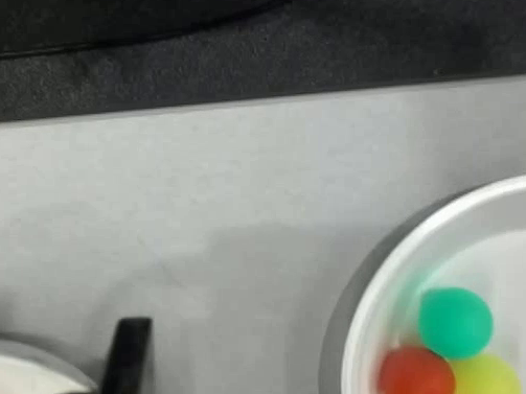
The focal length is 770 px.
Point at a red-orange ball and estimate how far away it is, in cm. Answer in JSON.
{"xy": [416, 380], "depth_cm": 41.5}
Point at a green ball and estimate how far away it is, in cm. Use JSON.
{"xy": [453, 313], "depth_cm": 42.2}
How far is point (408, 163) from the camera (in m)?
0.424
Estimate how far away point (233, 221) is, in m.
0.422
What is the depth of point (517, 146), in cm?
42.9
